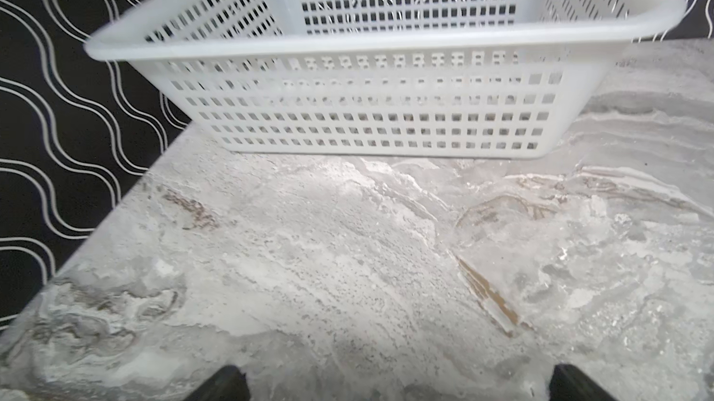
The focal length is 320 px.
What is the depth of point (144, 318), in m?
0.193
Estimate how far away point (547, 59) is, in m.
0.166
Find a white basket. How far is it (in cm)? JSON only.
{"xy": [370, 46], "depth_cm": 16.7}
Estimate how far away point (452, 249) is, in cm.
20.1
